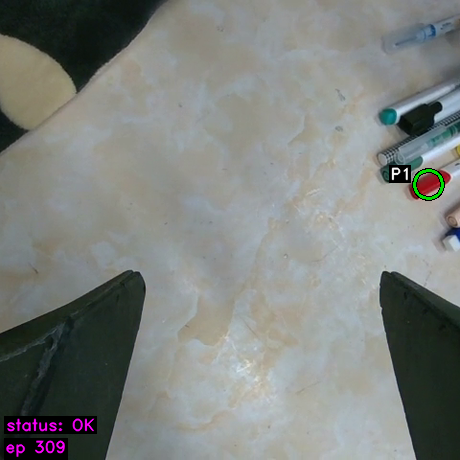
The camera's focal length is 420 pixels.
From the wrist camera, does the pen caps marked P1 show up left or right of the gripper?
right

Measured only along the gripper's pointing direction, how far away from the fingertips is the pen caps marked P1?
around 0.146 m

